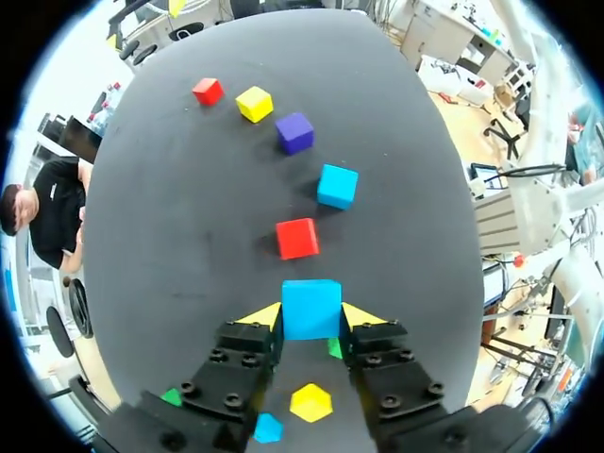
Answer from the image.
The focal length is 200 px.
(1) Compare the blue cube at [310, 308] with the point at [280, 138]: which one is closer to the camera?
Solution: the blue cube at [310, 308]
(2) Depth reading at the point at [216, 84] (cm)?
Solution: 19.9 cm
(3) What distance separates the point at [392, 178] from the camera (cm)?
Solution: 20.4 cm
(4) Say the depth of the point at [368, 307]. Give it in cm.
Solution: 18.4 cm
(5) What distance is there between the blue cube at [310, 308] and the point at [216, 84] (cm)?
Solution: 29.8 cm
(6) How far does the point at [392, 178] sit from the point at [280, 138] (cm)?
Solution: 13.0 cm
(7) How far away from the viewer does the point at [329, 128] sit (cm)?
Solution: 21.3 cm
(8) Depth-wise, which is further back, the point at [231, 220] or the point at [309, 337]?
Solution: the point at [231, 220]
